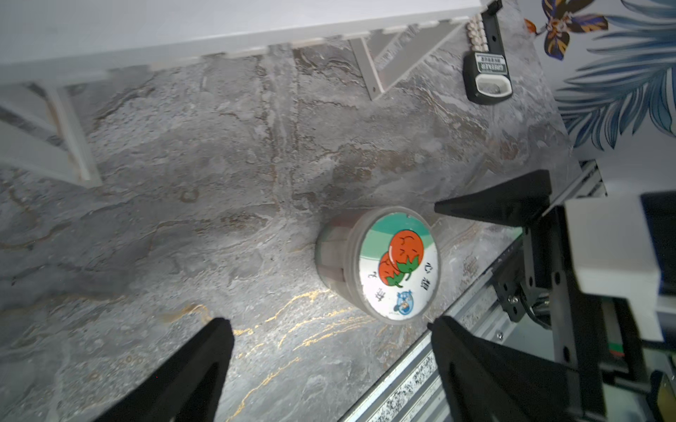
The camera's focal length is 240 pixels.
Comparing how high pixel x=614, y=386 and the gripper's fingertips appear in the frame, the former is lower.
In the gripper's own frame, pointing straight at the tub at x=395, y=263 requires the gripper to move down.
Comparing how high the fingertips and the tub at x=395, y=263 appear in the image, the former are lower.
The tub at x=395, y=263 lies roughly 97 millimeters from the fingertips.
